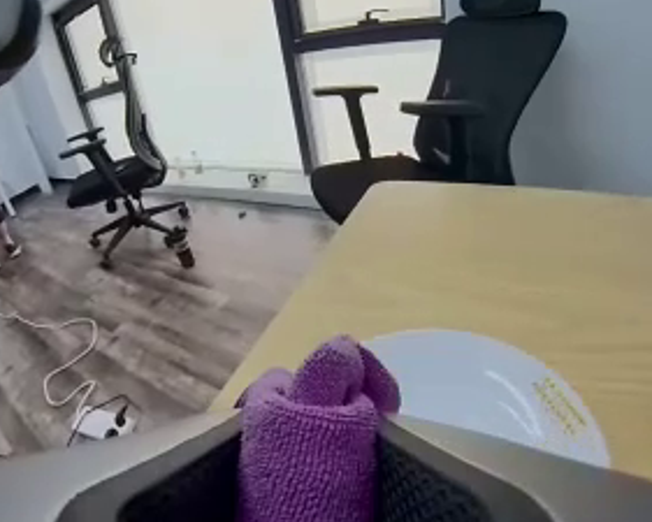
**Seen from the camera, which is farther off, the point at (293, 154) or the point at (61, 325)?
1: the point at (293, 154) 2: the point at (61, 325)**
1

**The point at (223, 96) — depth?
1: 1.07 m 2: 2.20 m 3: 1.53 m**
2

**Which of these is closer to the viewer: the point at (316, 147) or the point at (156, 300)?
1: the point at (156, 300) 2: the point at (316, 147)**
1

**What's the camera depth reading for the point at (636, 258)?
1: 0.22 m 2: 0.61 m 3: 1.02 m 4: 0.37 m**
1

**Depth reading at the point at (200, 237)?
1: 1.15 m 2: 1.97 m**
2

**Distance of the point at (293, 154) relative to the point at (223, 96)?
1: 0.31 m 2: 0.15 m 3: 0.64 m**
3

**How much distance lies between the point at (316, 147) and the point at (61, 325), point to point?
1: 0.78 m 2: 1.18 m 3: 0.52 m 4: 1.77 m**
4

